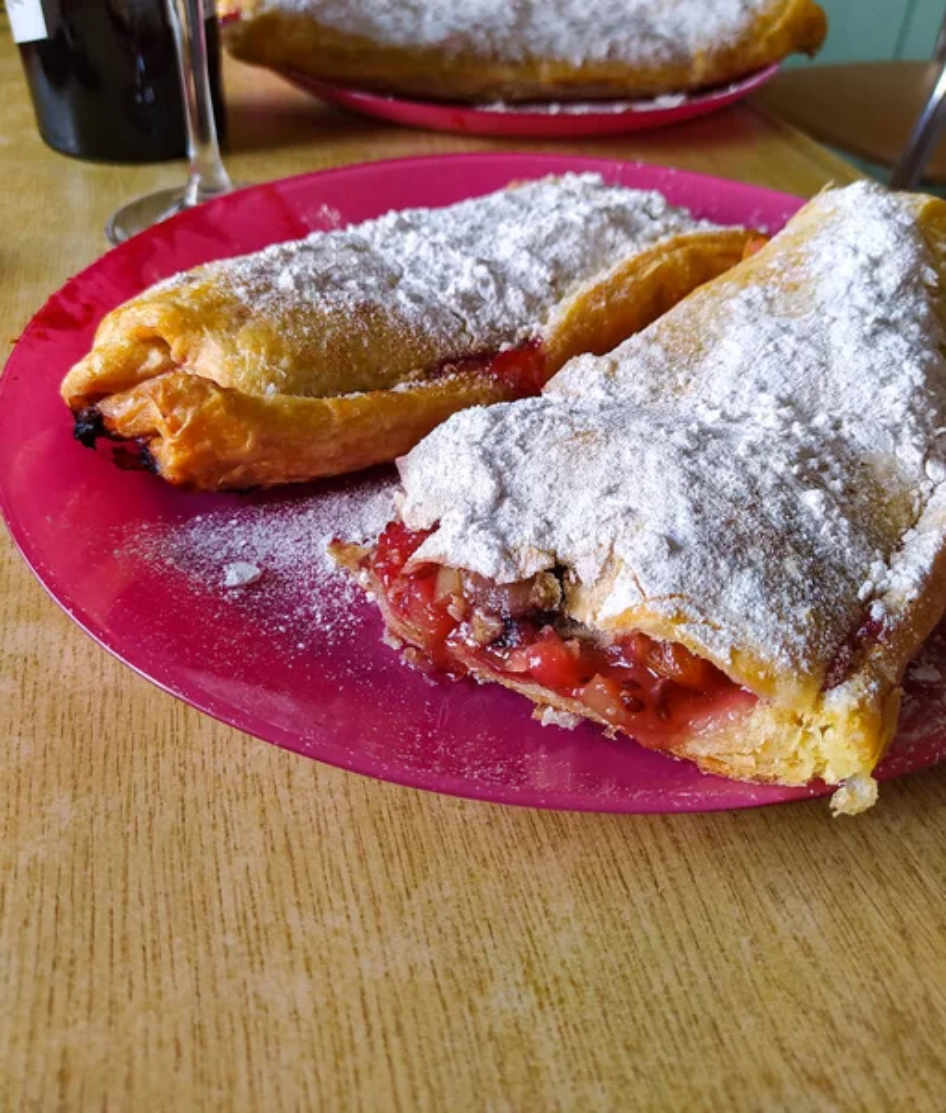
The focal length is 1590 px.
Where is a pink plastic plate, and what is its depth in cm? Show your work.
Pixel: (538, 114)
Edge pixels: (294, 84), (776, 73)
Apparent span = √((776 - 294)² + (84 - 73)²) = 482 px
Physical span ≈ 20.5 cm
Distance = focal length × physical span / apparent span = 1590 × 20.5 / 482 = 67.6 cm
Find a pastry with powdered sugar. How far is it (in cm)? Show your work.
Pixel: (384, 331)
Edge pixels: (78, 420), (741, 230)
Apparent span = √((741 - 78)² + (420 - 230)²) = 690 px
Physical span ≈ 20.5 cm
Distance = focal length × physical span / apparent span = 1590 × 20.5 / 690 = 47.2 cm
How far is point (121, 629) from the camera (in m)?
0.398
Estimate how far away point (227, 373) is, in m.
0.450
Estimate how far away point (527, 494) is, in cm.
41.2
